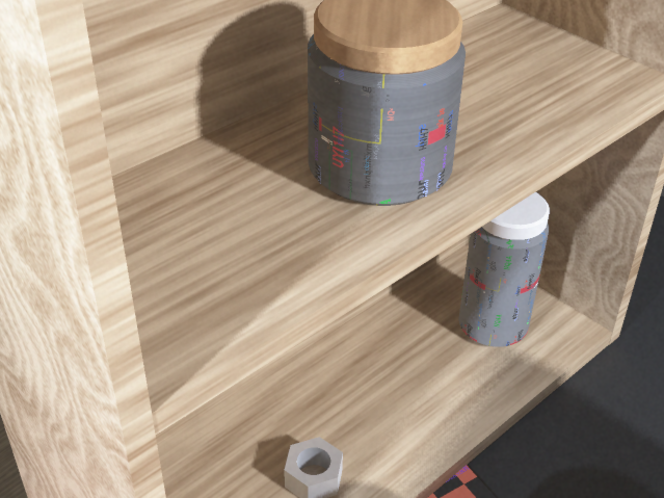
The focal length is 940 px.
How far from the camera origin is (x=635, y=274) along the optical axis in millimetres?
772

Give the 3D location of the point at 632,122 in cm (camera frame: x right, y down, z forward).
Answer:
(20.0, -8.5, 61.9)

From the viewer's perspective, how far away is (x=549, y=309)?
2.708ft

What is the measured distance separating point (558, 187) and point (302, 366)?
0.259 m

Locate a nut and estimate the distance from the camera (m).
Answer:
(309, 457), 0.688 m

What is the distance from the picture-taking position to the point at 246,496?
673mm

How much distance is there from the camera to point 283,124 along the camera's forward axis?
0.596 m

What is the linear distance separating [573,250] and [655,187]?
0.110 metres

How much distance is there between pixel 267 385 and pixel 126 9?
0.350m

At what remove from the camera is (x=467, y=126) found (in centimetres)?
59.8

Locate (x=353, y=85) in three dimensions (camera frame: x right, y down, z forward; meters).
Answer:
(0.011, -0.084, 0.480)

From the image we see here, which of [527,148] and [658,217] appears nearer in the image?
[527,148]

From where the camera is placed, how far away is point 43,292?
0.403 meters

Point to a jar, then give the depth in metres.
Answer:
(504,273), 0.730 metres

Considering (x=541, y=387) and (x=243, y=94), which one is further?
(x=541, y=387)

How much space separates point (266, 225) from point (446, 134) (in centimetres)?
11.1

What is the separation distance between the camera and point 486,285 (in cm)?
74.4

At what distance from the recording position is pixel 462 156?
22.50 inches

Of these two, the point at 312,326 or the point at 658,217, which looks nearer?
the point at 312,326
